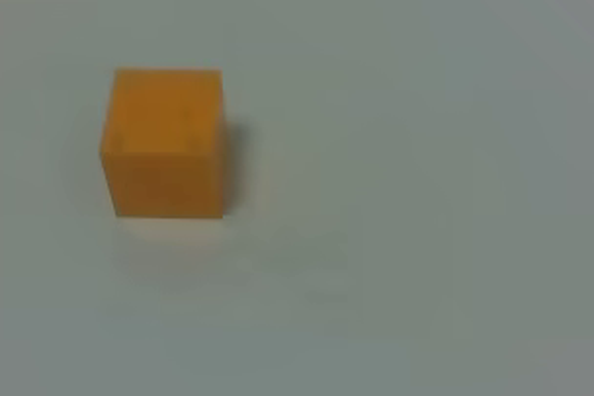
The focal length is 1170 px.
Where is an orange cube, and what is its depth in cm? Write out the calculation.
Position in the image: (167, 137)
Opposite edges: (165, 69), (165, 217)
Size in pixels = 217 - 69 = 148 px
Physical size ≈ 5.5 cm
Depth = focal length * physical size / size in pixels = 1170 * 5.5 / 148 = 43.5 cm
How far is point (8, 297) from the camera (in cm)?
42.2
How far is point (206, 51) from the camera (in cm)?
49.3
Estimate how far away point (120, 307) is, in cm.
41.7
